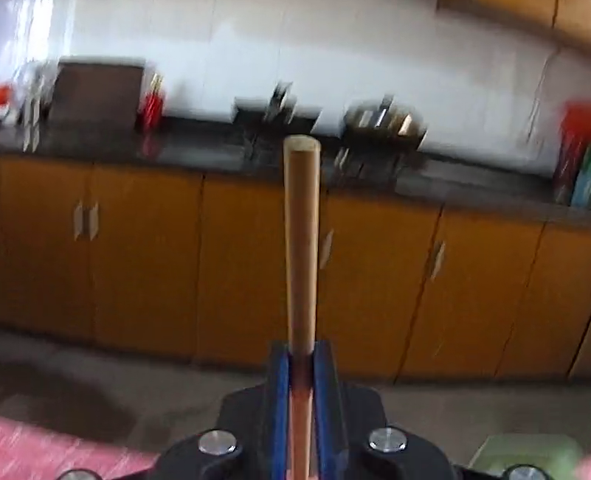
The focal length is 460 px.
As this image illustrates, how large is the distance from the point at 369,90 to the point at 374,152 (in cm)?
38.3

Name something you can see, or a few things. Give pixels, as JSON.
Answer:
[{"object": "wooden chopstick", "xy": [301, 234]}, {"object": "green utensil holder", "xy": [528, 456]}]

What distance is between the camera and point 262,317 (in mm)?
1445

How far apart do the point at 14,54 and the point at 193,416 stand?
172.9 centimetres

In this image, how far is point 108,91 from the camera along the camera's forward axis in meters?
1.66

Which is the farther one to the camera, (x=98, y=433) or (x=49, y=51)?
(x=49, y=51)

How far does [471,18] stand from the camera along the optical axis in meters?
1.64

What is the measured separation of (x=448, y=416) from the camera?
4.698ft

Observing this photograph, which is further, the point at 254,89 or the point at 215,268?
the point at 254,89

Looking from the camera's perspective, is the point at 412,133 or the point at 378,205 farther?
the point at 412,133

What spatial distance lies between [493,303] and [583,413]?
0.67 meters

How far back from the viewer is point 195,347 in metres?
1.48

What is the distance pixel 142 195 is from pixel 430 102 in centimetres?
120.1

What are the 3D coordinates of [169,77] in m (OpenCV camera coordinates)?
(-0.513, -0.659, 1.712)

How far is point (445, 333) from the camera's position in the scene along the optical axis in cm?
148.9

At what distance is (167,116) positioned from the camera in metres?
1.76

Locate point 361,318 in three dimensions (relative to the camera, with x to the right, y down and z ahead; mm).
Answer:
(216, 257, 1455)

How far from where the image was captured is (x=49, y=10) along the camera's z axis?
1.60m
